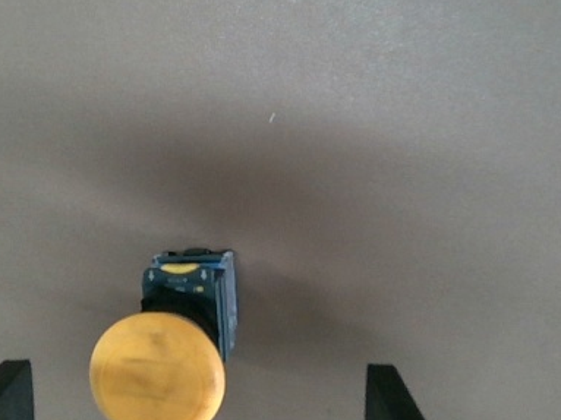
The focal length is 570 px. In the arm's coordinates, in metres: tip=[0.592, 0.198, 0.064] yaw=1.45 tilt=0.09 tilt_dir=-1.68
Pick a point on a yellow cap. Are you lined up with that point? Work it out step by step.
Yellow cap: pixel (155, 368)
Where the gripper would land: (205, 378)
Error right in the picture ~ -0.011 m
Error up in the picture ~ 0.009 m
Picture right, in the arm's axes = (cos(yaw), sin(yaw)) = (cos(1.45), sin(1.45)) = (0.121, 0.993)
Picture up, in the arm's axes = (-sin(yaw), cos(yaw)) = (-0.993, 0.121)
Move = error right * picture right + error up * picture up = -0.011 * (0.121, 0.993) + 0.009 * (-0.993, 0.121) = (-0.010, -0.010) m
Goal = tip + move = (0.592, 0.198) + (-0.010, -0.010) = (0.582, 0.188) m
Distance to move = sqrt((-0.010)**2 + (-0.010)**2) = 0.014 m
Lined up (within 0.02 m)? 0.014 < 0.02, so yes
